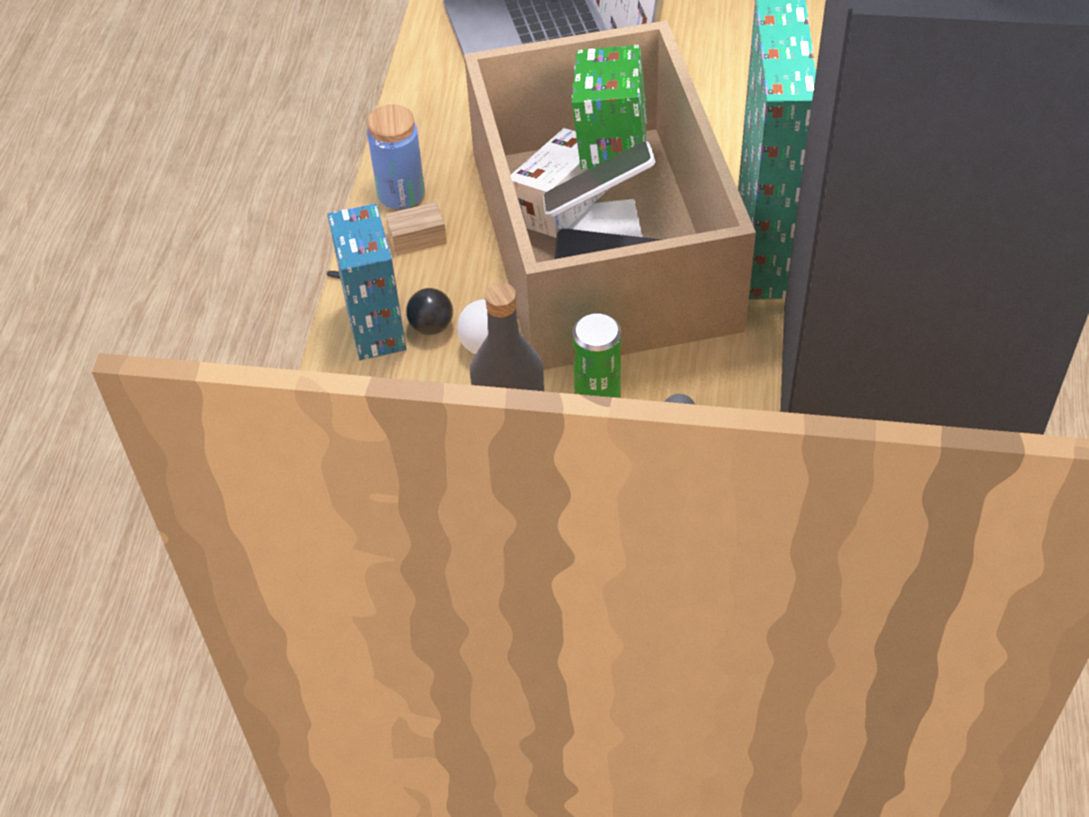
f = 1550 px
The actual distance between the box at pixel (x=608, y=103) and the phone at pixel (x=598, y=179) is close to 0.09 m.
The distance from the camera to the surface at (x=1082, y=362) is 2.76 m.
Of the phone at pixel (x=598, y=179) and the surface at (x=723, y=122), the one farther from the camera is the surface at (x=723, y=122).
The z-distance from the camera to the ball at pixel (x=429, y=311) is 1.83 m.
